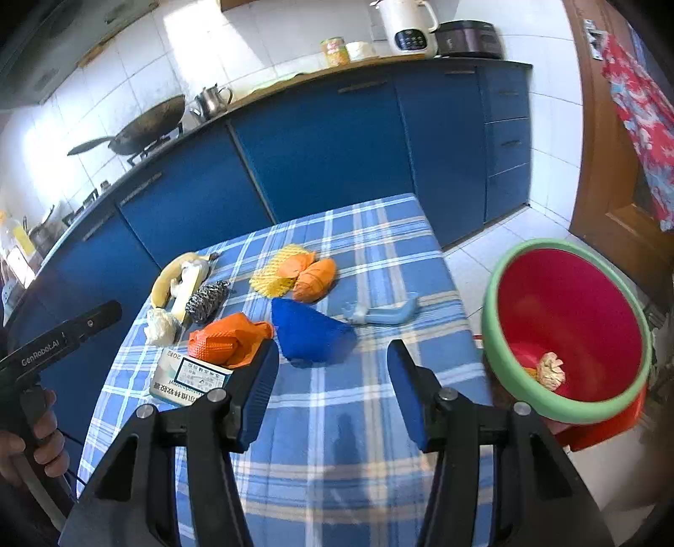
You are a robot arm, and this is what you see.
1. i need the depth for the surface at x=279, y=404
213 mm
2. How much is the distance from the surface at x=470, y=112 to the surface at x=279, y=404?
1012 mm
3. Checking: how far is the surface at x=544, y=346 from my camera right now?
349 mm
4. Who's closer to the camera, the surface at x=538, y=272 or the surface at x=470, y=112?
the surface at x=538, y=272
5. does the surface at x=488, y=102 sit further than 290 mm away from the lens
yep
